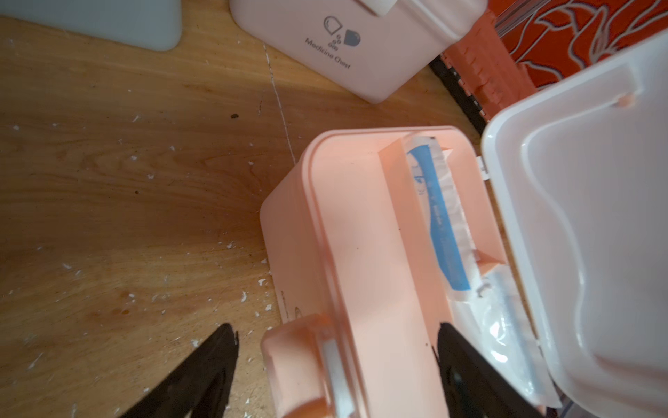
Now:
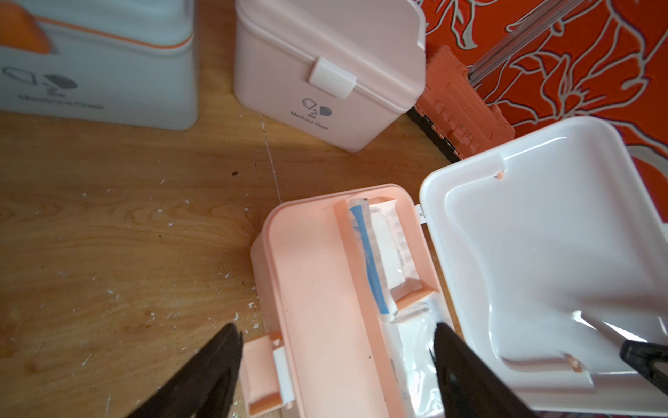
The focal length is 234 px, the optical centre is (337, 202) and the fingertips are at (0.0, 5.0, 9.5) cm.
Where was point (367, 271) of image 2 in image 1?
[431, 235]
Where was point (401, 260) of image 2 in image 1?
[466, 223]
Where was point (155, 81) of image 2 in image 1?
out of view
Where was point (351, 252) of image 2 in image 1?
[404, 211]
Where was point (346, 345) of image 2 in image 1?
[401, 329]
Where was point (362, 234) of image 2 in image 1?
[429, 184]
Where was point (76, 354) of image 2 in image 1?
[18, 353]
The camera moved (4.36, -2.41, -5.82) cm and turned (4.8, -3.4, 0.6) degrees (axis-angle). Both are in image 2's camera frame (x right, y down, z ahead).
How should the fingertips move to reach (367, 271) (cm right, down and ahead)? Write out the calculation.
In image 1: (431, 235)
Lens distortion: small
Corrected for the turn = (431, 235) rotated by (-4.8, 3.4, -0.6) degrees = (450, 255)
Parallax in x = 450 - 367 = 83 px
Pixels from centre = 450 - 337 = 113 px
Depth = (focal length · move right - pixels from centre · move ahead) / parallax = (234 · 4.36 - 113 · (-5.82)) / 83 = (1020.24 - (-657.66)) / 83 = 1677.9 / 83 = 20.2 cm
Right of the camera ≈ 2.5 cm
Down from the camera ≈ 5.6 cm
Offset = (right, down, depth) - fingertips = (2.5, 5.6, 20.2) - (0.0, 5.0, 9.5) = (2.5, 0.6, 10.7) cm
If I closed now, would that point be between the fingertips? no
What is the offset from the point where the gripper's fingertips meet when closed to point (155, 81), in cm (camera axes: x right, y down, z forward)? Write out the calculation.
In image 1: out of view, so can't triangulate
Depth ≈ 20.7 cm
Right of the camera ≈ -16.2 cm
Down from the camera ≈ -10.0 cm
Offset = (right, down, depth) - fingertips = (-16.2, -10.0, 20.7) - (0.0, 5.0, 9.5) = (-16.2, -15.0, 11.2) cm
If I closed now, would that point be between the fingertips? no
